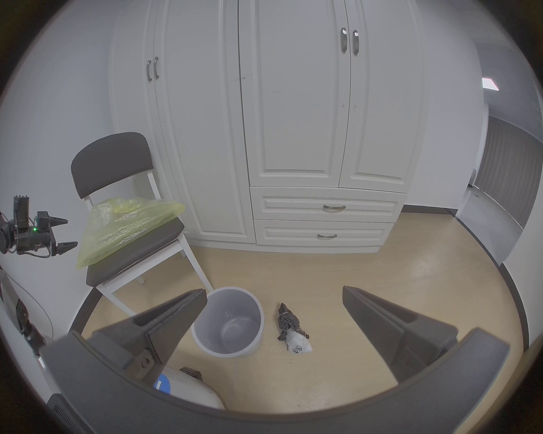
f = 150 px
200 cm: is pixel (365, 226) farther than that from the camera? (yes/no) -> No.
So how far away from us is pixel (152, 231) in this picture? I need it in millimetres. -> 399
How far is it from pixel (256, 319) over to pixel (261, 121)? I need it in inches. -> 30.6
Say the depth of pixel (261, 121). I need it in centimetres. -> 49.3
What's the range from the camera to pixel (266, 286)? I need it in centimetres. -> 71.6
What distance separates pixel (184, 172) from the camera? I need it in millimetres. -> 636
